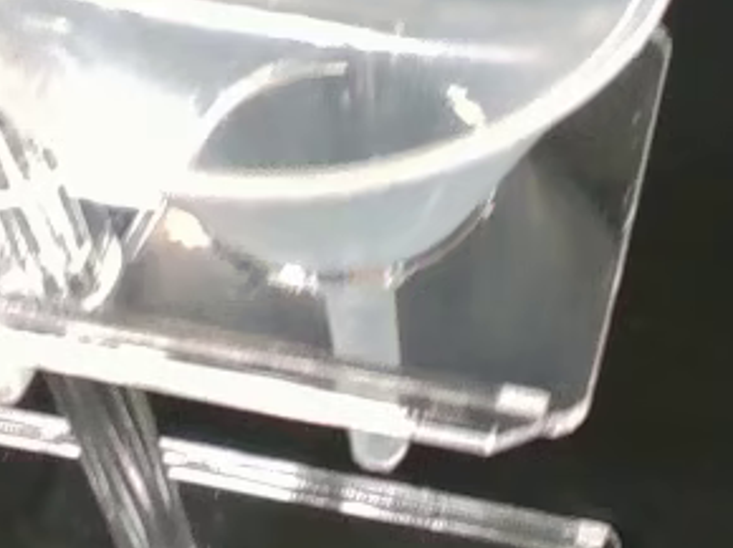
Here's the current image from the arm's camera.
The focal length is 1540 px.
Say the depth of the point at (635,534). (in mm) Just the number.
392
Say the depth of the point at (322,125). (in mm) Just the number.
236
Say the depth of the point at (524,395). (in mm) Just the number.
197
Say the depth of the point at (231,362). (in mm) Just the number.
209
Say the depth of the point at (1,49). (in mm) Just the number.
191
Say the depth of the point at (446,119). (in mm) Just the number.
229
Depth reading at the point at (562,165), in mm? Just the number.
222
